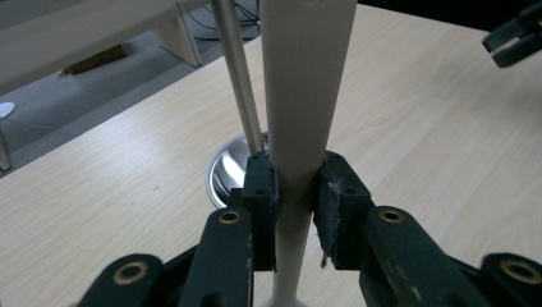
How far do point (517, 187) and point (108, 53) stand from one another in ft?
7.061

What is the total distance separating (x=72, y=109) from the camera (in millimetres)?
1535

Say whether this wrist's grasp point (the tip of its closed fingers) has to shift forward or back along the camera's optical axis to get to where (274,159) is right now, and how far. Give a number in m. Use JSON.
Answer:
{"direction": "back", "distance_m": 0.024}

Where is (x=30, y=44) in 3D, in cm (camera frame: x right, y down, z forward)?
(-99.2, -45.1, 113.4)

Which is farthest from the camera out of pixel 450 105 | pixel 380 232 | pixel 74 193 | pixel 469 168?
pixel 450 105

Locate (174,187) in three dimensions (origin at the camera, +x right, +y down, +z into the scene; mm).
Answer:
(-125, 43, 357)

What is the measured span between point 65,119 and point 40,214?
140.3cm

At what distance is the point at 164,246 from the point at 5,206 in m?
0.250

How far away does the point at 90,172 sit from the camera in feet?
1.297

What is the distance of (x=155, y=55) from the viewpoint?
184.7 centimetres

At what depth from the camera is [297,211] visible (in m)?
0.109

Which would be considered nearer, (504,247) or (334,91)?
(334,91)

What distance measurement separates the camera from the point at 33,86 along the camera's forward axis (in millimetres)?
1754

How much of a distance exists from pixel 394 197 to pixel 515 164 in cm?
15.1

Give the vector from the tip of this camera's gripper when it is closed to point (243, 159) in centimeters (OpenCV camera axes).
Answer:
(-4.6, 0.0, 25.3)

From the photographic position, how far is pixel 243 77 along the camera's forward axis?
250 mm

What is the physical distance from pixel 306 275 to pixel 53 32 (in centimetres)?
145.6

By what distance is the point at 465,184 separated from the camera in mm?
309

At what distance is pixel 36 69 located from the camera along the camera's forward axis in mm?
1189

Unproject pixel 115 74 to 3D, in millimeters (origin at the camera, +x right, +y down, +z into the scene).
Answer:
(-979, -497, 1735)

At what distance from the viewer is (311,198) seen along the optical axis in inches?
4.12

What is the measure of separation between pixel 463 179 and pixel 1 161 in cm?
173.5

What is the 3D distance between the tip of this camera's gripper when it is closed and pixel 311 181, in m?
0.020

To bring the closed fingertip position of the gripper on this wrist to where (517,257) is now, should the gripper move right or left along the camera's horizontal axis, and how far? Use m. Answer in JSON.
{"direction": "right", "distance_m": 0.043}

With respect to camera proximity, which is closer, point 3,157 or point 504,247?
point 504,247

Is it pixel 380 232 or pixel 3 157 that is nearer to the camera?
pixel 380 232

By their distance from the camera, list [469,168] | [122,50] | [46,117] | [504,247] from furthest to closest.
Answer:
[122,50]
[46,117]
[469,168]
[504,247]
